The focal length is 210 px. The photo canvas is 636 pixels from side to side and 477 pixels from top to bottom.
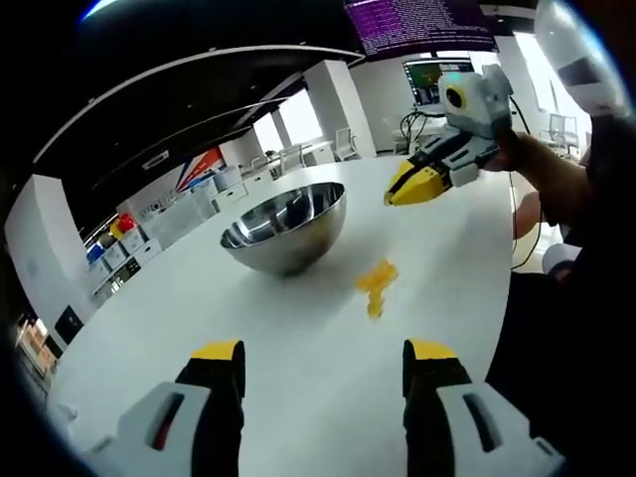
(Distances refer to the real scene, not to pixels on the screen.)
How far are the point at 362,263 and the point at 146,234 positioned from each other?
2344 millimetres

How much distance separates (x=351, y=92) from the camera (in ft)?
11.665

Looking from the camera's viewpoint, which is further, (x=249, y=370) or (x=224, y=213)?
(x=224, y=213)

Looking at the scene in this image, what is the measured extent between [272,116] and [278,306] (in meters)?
6.651

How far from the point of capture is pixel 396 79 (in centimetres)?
321.7

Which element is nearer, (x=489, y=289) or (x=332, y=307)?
(x=489, y=289)

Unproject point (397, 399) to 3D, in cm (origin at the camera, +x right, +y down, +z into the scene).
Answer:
(5.6, 11.9, 12.0)

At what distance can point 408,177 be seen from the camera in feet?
0.682

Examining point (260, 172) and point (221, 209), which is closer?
point (221, 209)

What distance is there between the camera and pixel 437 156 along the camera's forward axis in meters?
0.200

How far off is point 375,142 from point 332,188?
4.734m

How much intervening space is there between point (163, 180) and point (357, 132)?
706.8 centimetres

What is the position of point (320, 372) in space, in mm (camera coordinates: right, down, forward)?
(-4, 117, 165)

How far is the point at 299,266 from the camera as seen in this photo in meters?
0.278

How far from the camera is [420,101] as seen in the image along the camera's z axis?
656 mm

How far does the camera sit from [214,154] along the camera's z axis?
6414 mm

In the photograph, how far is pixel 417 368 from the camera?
70 mm

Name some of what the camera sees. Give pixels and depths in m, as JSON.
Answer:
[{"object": "big white desk", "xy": [298, 338], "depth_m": 0.208}]
